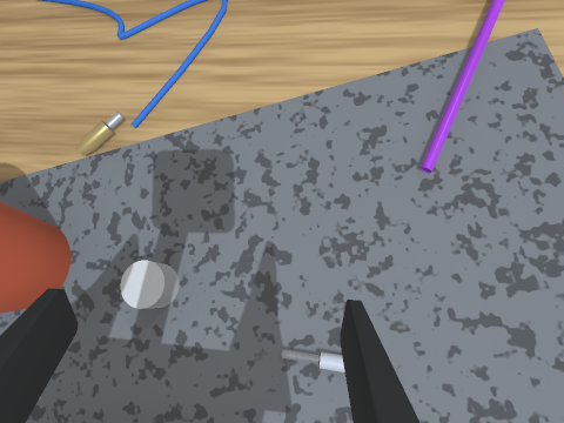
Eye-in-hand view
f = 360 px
**Question:** At what distance from the camera does the plug at (322, 360) appear? A rough figure will do. Say it as you would aloud.
**Answer:** Six inches.

**Question:** What's the distance from my viewpoint to the cap at (149, 284)? A rough figure will do. Say it as you would aloud.
**Answer:** Seven inches.

**Question:** Estimate depth: the spot at pixel (302, 175). A rough figure will do. Say it as you would aloud.
**Answer:** Eight inches.

**Question:** 10 inches — is the spot at pixel (173, 213) closer than that to the camera?
**Answer:** Yes.

**Question:** Which is nearer in depth, the spot at pixel (457, 58) or the spot at pixel (2, 216)?
**Answer:** The spot at pixel (2, 216).

**Question:** Checking: how far is the spot at pixel (309, 293) from my camera right now? A rough figure will do. Say it as you would aloud.
**Answer:** Seven inches.

